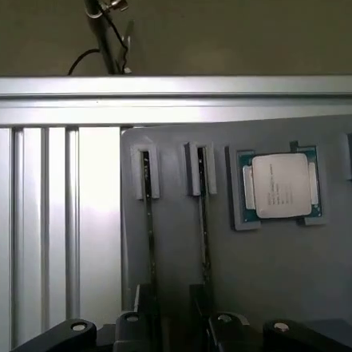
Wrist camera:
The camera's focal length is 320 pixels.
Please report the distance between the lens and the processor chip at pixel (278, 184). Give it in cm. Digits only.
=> 21.4
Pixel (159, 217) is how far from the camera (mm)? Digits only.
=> 219
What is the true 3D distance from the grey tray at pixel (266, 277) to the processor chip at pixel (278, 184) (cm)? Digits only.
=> 6.7
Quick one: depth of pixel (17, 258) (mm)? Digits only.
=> 217
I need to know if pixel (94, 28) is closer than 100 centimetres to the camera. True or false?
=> True.
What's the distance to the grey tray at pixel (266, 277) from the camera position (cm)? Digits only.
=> 22.5
